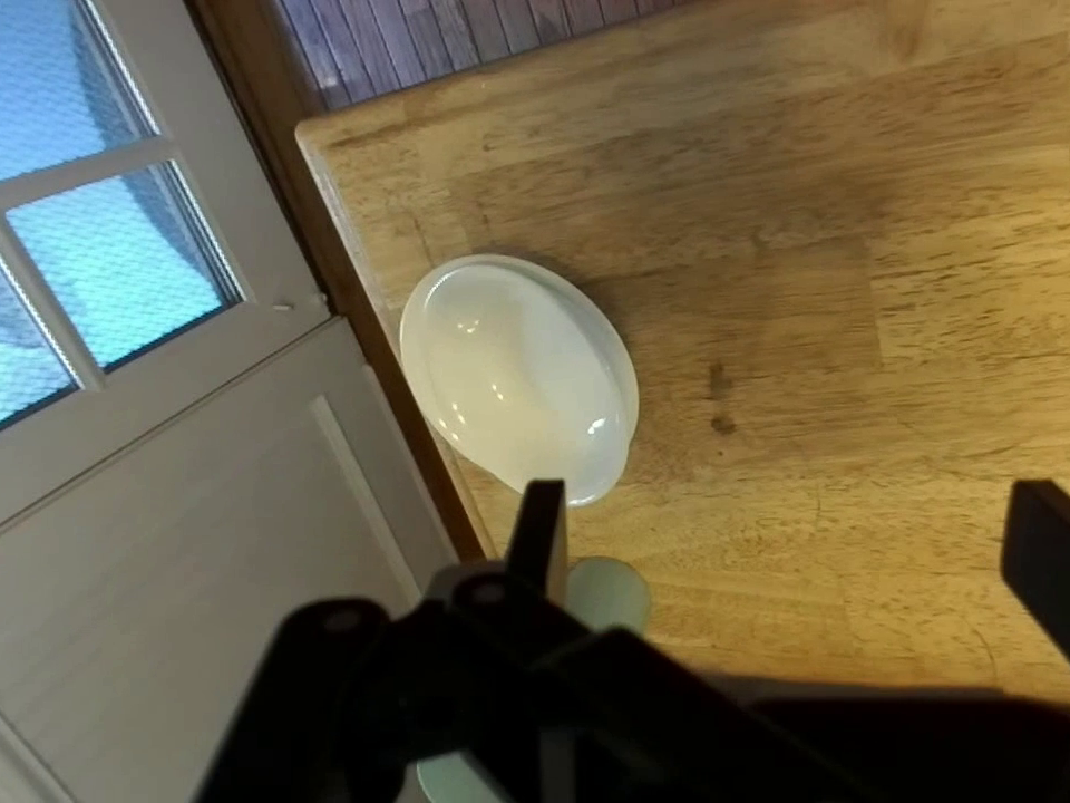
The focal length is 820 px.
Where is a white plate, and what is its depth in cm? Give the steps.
Pixel: (518, 369)
Opposite edges: (409, 298), (628, 442)
Size in the image = sqrt((628 - 409)^2 + (442 - 298)^2) = 262 px
Real size: about 13.4 cm
Distance from the camera = focal length * real size / size in the image = 820 * 13.4 / 262 = 41.9 cm
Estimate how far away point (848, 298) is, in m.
0.38
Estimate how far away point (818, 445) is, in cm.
42.5
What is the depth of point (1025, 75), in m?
0.31
